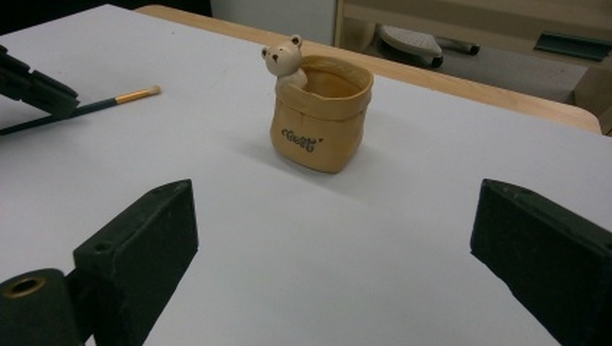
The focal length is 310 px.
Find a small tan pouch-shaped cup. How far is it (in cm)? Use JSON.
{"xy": [319, 111], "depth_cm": 23.2}
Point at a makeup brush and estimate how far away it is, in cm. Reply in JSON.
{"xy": [153, 90], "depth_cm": 36.1}
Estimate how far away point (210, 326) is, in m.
0.183
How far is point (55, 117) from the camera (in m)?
0.319
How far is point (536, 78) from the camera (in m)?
1.671
